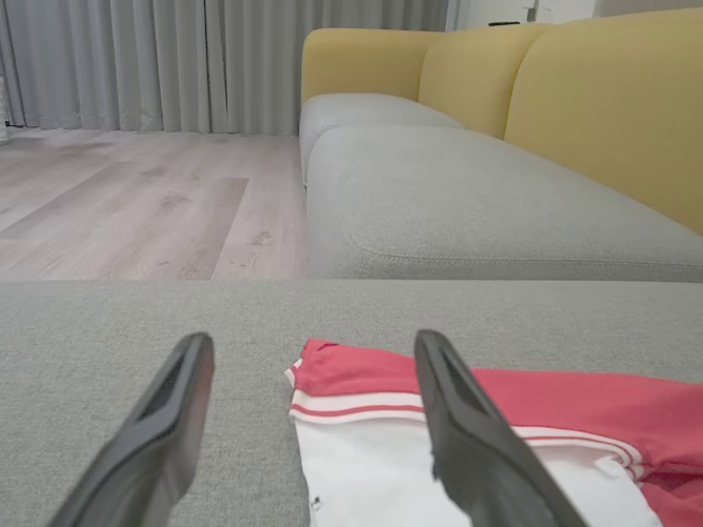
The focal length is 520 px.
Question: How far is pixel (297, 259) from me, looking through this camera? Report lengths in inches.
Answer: 58.8 in

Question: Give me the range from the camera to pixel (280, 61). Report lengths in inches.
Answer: 135.7 in

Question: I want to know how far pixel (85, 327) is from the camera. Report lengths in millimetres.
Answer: 352 mm

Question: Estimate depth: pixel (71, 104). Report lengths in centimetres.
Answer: 337.9 cm

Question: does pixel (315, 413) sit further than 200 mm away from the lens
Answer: Yes

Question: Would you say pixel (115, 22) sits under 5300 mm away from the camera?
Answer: Yes

